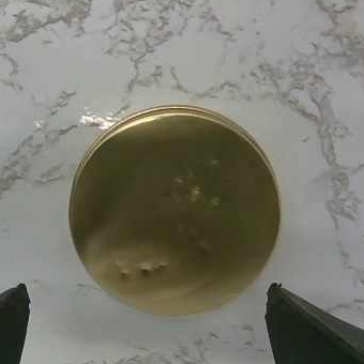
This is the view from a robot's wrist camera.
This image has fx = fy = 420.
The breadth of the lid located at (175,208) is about 8.1 centimeters.
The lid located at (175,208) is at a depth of 16.1 centimeters.
